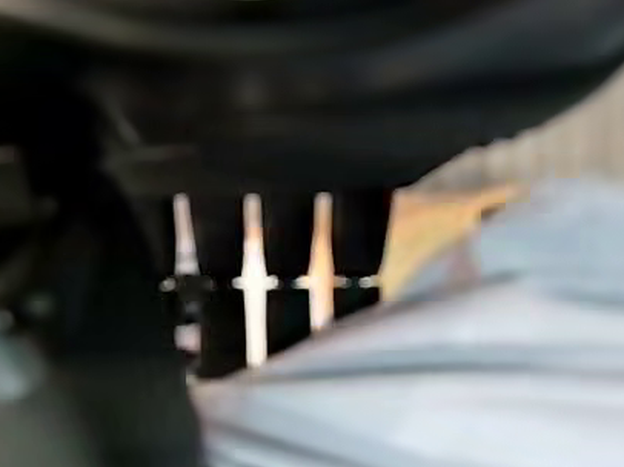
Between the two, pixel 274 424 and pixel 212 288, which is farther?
pixel 212 288

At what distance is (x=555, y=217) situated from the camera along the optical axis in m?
0.100

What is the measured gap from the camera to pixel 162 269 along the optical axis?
8.9 cm

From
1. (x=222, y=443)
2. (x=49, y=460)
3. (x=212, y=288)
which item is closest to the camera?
(x=49, y=460)

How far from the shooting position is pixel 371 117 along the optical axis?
68mm

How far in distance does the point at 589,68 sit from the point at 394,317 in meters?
0.046

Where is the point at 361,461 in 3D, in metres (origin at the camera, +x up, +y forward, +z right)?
(-0.040, 0.079, 0.009)

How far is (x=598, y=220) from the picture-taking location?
10.1 centimetres

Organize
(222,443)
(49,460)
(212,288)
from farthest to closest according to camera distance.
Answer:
(212,288) → (222,443) → (49,460)

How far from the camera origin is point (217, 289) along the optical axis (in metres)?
0.100

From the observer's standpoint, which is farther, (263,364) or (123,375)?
(263,364)

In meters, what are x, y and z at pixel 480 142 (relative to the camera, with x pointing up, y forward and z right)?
(0.014, 0.078, 0.026)

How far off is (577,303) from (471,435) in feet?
0.100

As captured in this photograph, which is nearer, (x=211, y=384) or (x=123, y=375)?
(x=123, y=375)

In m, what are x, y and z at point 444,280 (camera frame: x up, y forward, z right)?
(-0.009, 0.089, 0.025)

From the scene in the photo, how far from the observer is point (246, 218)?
3.99 inches

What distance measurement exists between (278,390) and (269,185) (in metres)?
0.037

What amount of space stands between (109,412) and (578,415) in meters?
0.077

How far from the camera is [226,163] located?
0.249ft

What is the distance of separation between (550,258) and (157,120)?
0.240 feet

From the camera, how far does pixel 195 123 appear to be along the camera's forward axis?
6.3cm

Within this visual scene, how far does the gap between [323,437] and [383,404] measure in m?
0.012

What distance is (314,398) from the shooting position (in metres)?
0.080
